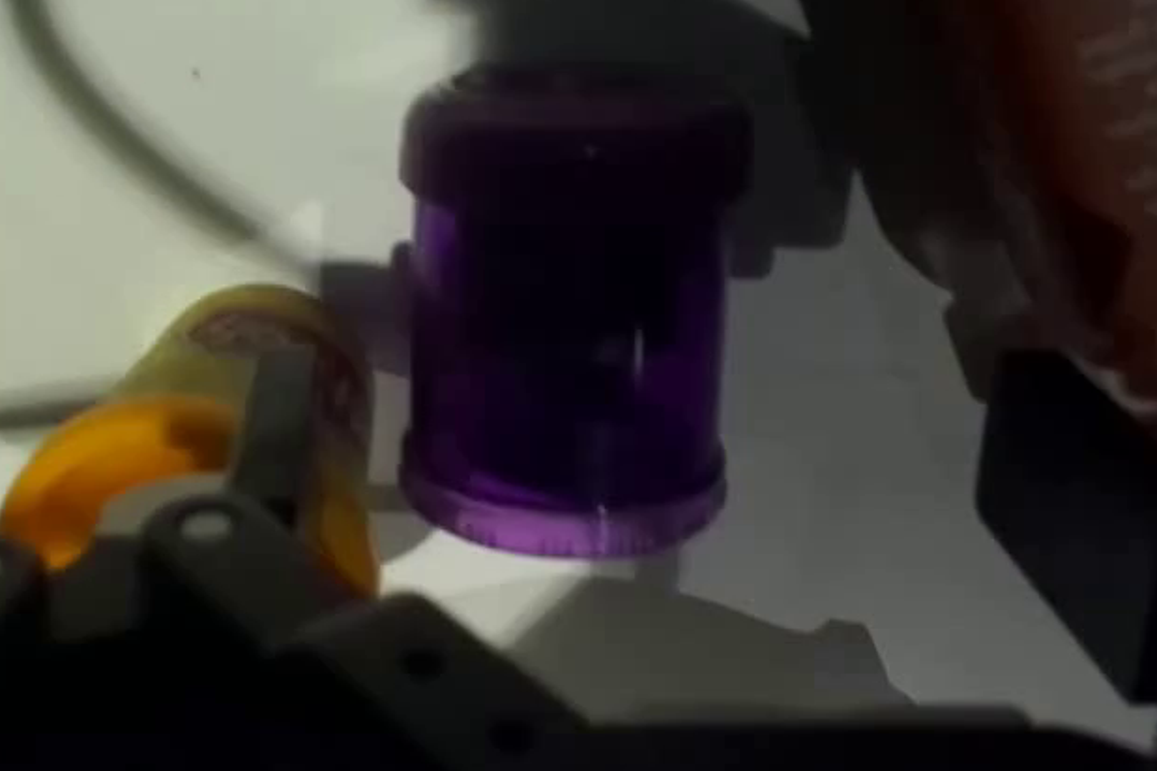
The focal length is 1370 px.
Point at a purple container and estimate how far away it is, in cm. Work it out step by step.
Pixel: (573, 165)
Edges: (411, 311), (724, 313)
Size in pixels = sqrt((724 - 411)^2 + (313 - 311)^2) = 313 px
Actual size ≈ 4.1 cm
Depth = focal length * actual size / size in pixels = 1370 * 4.1 / 313 = 17.9 cm
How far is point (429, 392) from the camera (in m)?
0.18
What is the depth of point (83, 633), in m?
0.11
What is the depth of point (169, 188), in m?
0.22
